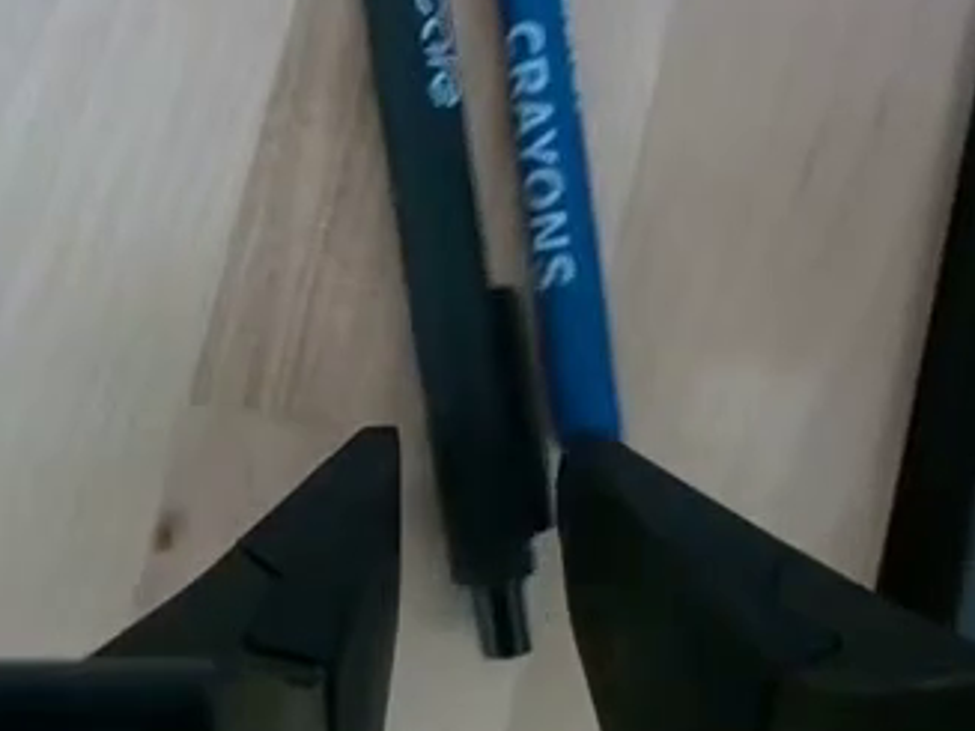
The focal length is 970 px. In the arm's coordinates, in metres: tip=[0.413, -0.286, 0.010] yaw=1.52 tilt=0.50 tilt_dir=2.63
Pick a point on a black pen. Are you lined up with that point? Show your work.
Black pen: pixel (424, 162)
Spot straight below the gripper: (476, 487)
Error right in the picture ≈ -0.007 m
Error up in the picture ≈ 0.037 m
Picture right, in the arm's axes = (cos(yaw), sin(yaw)) = (cos(1.52), sin(1.52)) = (0.051, 0.999)
Picture up, in the arm's axes = (-sin(yaw), cos(yaw)) = (-0.999, 0.051)
Move = error right × picture right + error up × picture up = -0.007 × (0.051, 0.999) + 0.037 × (-0.999, 0.051) = (-0.037, -0.005) m
Target = tip + move = (0.413, -0.286) + (-0.037, -0.005) = (0.376, -0.291) m
Distance to move = √((-0.037)² + (-0.005)²) = 0.037 m
Lined up (within 0.02 m)? 0.037 ≥ 0.02, so no
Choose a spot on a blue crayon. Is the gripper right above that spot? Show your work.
Blue crayon: pixel (544, 162)
Spot straight below the gripper: (476, 487)
Error right in the picture ≈ 0.008 m
Error up in the picture ≈ 0.037 m
Picture right, in the arm's axes = (cos(yaw), sin(yaw)) = (cos(1.52), sin(1.52)) = (0.051, 0.999)
Picture up, in the arm's axes = (-sin(yaw), cos(yaw)) = (-0.999, 0.051)
Move = error right × picture right + error up × picture up = 0.008 × (0.051, 0.999) + 0.037 × (-0.999, 0.051) = (-0.037, 0.010) m
Target = tip + move = (0.413, -0.286) + (-0.037, 0.010) = (0.376, -0.276) m
Distance to move = √((-0.037)² + 0.010²) = 0.038 m
Lined up (within 0.02 m)? 0.038 ≥ 0.02, so no
